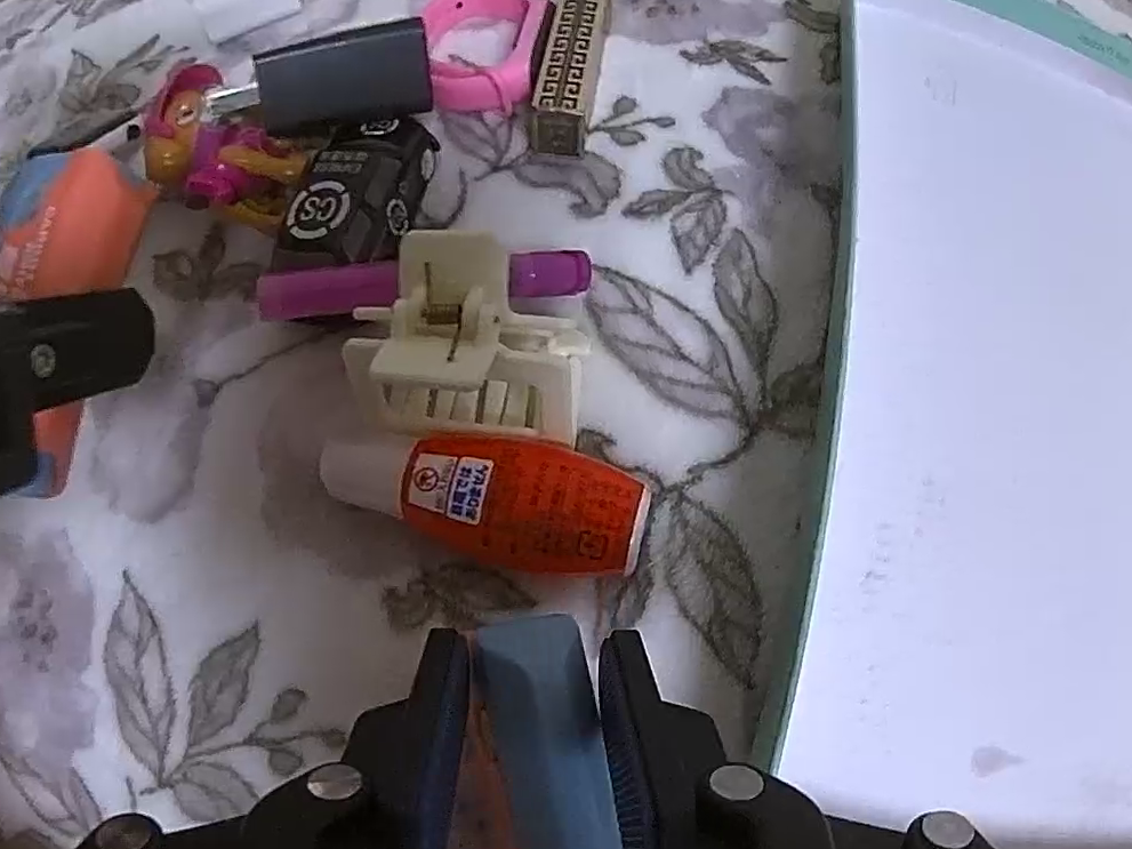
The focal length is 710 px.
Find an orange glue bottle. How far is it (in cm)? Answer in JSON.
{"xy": [514, 501], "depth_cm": 14.7}
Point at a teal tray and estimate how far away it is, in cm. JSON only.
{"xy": [845, 346], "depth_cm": 14.0}
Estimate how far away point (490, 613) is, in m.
0.160
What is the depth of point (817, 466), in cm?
15.4
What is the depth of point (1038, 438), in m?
0.151
